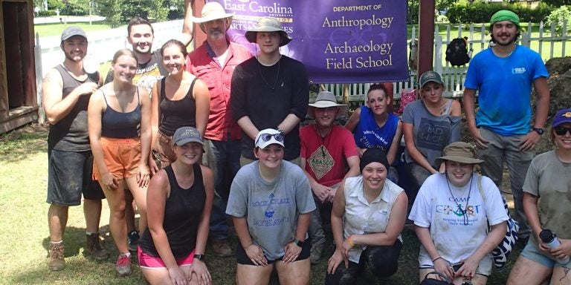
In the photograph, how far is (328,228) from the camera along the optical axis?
538 cm

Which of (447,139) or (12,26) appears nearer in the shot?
(447,139)

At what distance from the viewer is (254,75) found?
181 inches

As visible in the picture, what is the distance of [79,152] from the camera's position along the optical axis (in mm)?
4621

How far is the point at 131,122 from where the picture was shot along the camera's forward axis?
451cm

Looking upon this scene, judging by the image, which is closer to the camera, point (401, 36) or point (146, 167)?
point (146, 167)

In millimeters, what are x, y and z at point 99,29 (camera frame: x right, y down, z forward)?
(-13522, -8265, 42094)

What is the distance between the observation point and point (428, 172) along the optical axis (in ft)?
16.4

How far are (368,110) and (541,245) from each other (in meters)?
2.00

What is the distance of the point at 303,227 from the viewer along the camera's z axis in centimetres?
424

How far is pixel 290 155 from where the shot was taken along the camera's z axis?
4691 mm

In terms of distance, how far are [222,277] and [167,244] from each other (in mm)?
733

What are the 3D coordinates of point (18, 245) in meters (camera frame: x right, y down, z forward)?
(-2.42, 0.93, 5.24)

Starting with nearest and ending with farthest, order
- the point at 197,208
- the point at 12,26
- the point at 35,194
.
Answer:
the point at 197,208 → the point at 35,194 → the point at 12,26

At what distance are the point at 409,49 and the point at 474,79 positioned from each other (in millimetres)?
8780

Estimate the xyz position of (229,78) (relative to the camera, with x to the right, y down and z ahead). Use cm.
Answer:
(-48, -55, 494)

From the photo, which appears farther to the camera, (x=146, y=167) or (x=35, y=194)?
(x=35, y=194)

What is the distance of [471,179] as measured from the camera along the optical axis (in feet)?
13.3

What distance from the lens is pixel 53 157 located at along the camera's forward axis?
15.0ft

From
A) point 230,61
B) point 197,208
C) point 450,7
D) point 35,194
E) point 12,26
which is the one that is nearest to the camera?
point 197,208

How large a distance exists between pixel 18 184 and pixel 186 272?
157 inches

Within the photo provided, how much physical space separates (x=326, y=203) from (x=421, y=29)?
6.88ft

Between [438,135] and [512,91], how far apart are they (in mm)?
700
